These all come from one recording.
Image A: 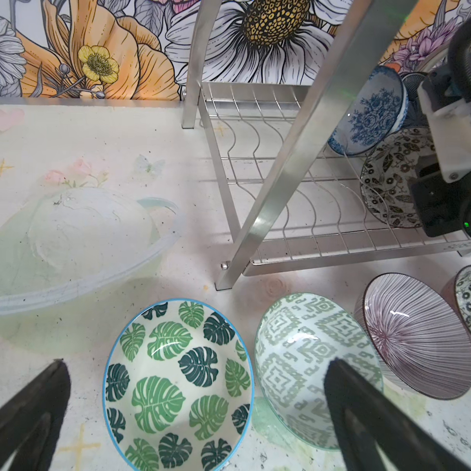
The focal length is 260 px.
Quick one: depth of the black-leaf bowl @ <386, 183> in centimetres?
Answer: About 38.1 cm.
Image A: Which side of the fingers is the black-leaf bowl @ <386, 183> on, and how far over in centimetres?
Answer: Around 27.6 cm right.
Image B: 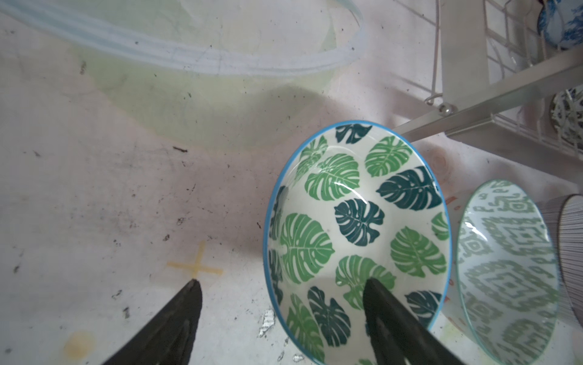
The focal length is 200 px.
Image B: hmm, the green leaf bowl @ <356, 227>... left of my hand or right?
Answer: I'd say right.
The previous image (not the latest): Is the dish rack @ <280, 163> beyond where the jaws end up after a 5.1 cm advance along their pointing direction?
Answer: Yep
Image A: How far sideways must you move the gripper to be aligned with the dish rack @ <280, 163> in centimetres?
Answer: Probably 5.0 cm right.
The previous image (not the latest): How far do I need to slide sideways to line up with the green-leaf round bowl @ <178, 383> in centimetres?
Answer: 1.8 cm left.
